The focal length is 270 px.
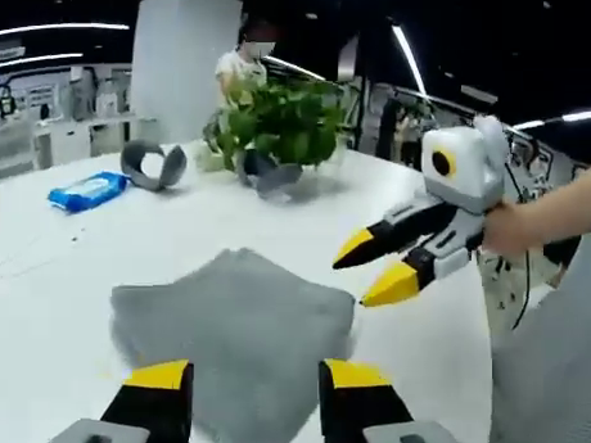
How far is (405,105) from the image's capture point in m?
4.618

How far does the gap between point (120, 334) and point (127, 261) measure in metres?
0.129

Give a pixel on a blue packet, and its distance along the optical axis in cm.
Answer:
[88,193], 42.2 cm

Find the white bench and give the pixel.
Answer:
(7, 313)

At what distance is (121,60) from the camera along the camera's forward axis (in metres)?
3.719

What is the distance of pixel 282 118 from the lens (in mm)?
613

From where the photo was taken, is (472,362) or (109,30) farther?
(109,30)

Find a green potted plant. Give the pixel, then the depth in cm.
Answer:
[279, 126], 62.1 cm

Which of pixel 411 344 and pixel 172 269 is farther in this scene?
pixel 172 269

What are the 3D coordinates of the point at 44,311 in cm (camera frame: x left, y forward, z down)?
(26.6, 18.4, 9.3)

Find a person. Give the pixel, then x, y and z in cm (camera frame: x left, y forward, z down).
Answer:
(248, 59), at (26.5, 147.2, -102.1)

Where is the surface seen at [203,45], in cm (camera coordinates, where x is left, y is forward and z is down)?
(103.7, 265.6, -216.1)

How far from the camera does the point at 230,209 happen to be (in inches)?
20.23

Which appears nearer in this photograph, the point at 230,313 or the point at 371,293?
the point at 371,293

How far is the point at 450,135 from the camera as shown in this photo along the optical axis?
0.663 ft

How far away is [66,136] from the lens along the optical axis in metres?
1.682

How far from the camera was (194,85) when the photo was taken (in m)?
2.752

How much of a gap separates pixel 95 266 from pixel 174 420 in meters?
0.309

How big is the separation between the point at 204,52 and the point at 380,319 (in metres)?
3.462

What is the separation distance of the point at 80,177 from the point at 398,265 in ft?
2.519

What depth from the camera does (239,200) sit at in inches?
22.30

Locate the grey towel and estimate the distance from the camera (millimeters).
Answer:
(234, 335), 219 millimeters
